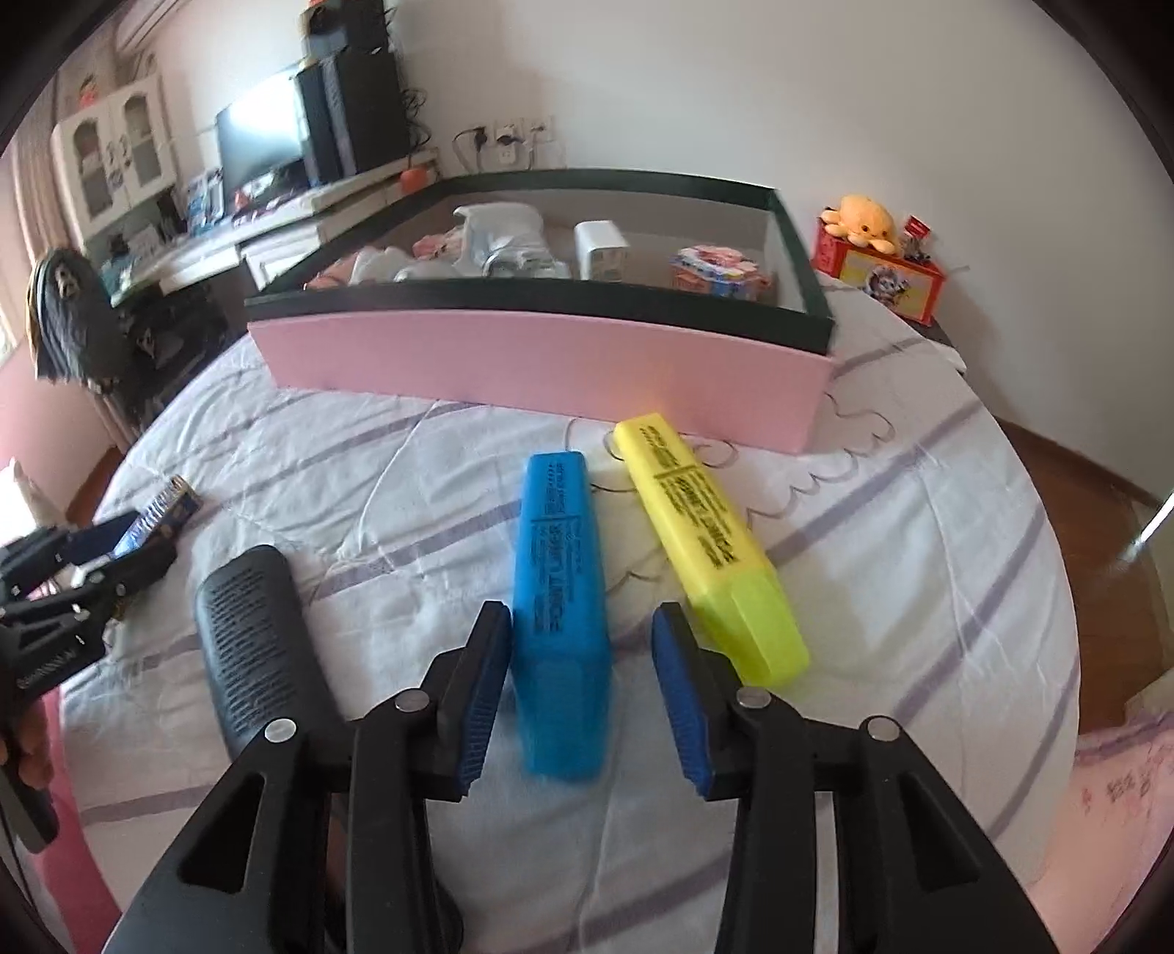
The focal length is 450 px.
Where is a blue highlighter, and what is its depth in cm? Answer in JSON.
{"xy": [559, 609], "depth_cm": 10.2}
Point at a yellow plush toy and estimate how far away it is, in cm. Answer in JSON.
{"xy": [861, 218], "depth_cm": 74.2}
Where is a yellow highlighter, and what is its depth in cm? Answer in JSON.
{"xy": [704, 535], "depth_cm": 12.7}
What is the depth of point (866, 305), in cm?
24.5
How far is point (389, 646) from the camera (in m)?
0.124
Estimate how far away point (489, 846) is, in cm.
8.7
